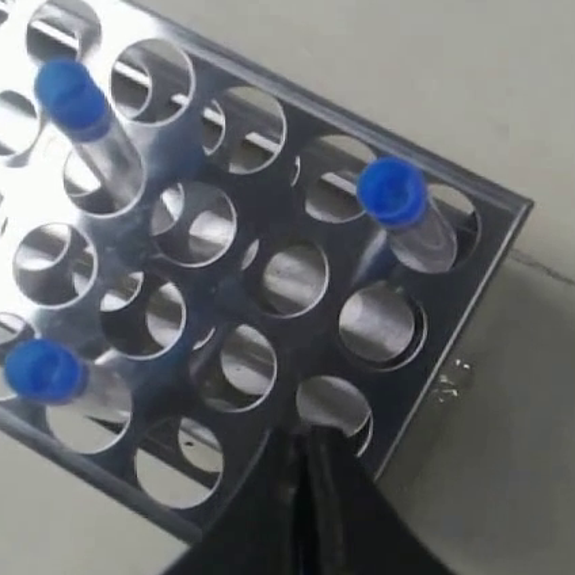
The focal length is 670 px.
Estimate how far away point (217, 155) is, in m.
0.165
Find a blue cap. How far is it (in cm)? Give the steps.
Location: (393, 189)
Edge pixels: (357, 192), (427, 192)
Size in the image = 427 - 357 = 70 px
True size ~ 1.3 cm
Depth = focal length * true size / size in the image = 670 * 1.3 / 70 = 12.4 cm
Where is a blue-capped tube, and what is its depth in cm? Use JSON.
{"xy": [71, 95], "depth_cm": 13.5}
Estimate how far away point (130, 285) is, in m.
0.169
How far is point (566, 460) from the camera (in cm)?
23.0
